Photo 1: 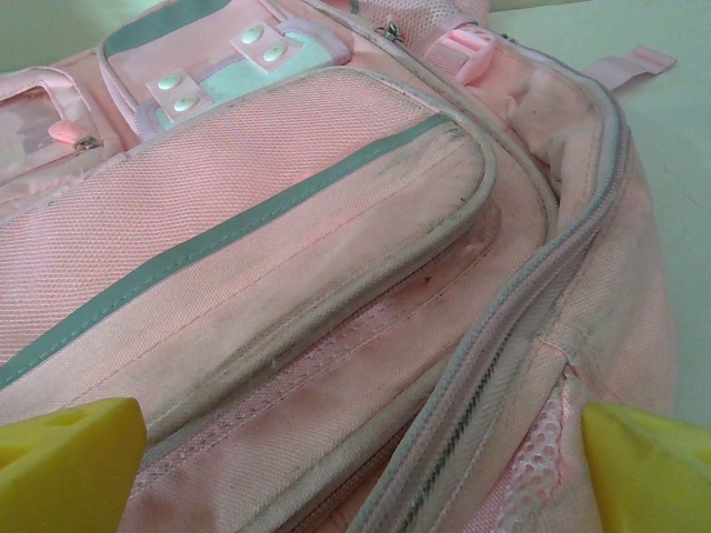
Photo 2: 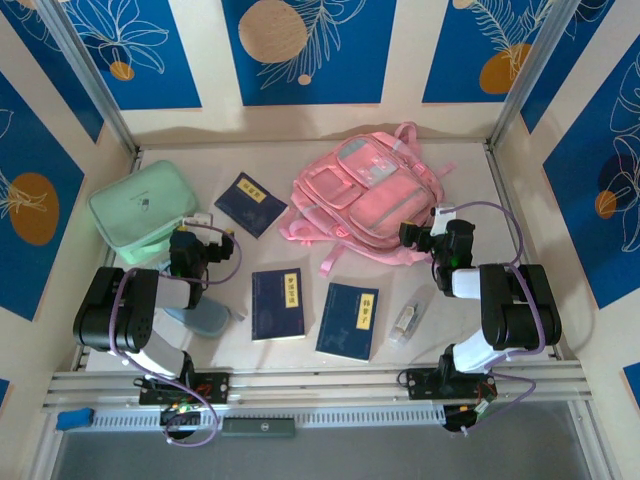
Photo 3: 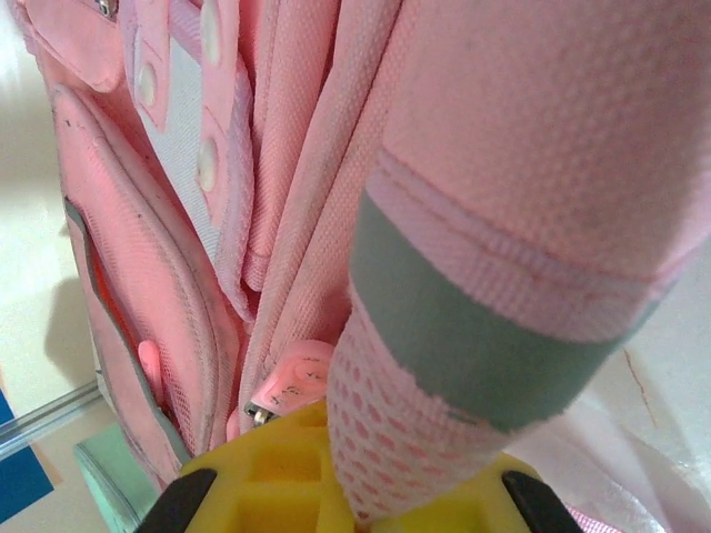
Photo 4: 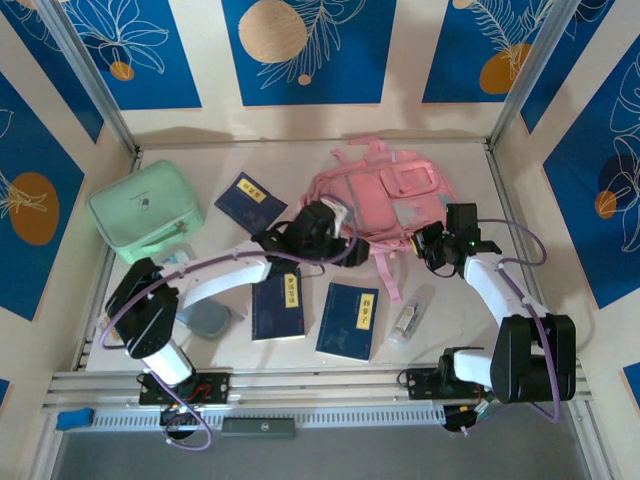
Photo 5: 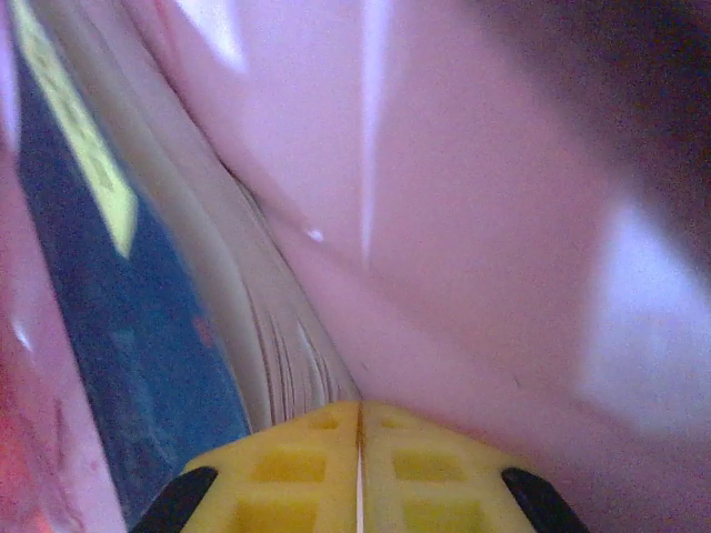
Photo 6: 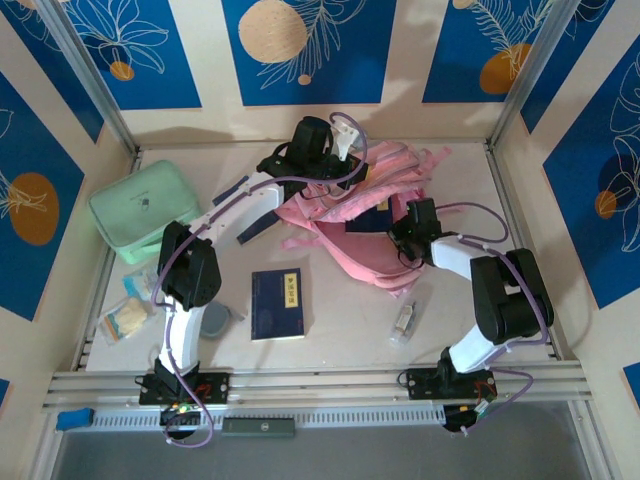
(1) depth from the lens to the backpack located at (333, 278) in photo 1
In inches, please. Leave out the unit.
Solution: 4.9
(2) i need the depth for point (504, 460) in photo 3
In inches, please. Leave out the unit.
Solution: 2.6
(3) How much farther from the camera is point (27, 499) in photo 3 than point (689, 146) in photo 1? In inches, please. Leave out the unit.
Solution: 20.2
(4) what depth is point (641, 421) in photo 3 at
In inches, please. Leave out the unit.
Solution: 5.7
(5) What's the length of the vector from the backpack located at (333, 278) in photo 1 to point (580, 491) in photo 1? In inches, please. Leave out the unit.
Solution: 3.0
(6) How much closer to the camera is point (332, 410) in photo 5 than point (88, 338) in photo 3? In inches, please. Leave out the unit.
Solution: 26.8
